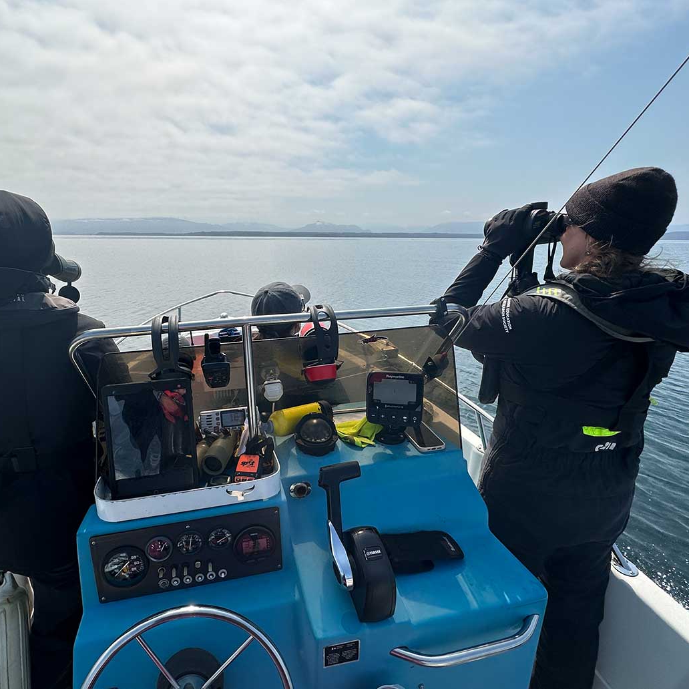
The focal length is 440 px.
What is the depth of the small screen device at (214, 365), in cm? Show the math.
Edges: (215, 337), (215, 388)
Real size ~ 18.2 cm
Apparent size = 388 - 337 = 51 px
Depth = focal length * real size / apparent size = 440 * 18.2 / 51 = 157.0 cm
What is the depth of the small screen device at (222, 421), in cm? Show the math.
Edges: (198, 422), (246, 418)
Real size ~ 18.2 cm
Apparent size = sqrt((246 - 198)**2 + (422 - 418)**2) = 48 px
Depth = focal length * real size / apparent size = 440 * 18.2 / 48 = 166.8 cm
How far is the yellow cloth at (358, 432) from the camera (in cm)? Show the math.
Edges: (335, 429), (381, 429)
Real size ~ 18.9 cm
Apparent size = 381 - 335 = 46 px
Depth = focal length * real size / apparent size = 440 * 18.9 / 46 = 180.8 cm
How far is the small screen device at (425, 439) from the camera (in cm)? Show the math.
Edges: (406, 429), (445, 447)
Real size ~ 17.4 cm
Apparent size = sqrt((445 - 406)**2 + (447 - 429)**2) = 43 px
Depth = focal length * real size / apparent size = 440 * 17.4 / 43 = 178.0 cm
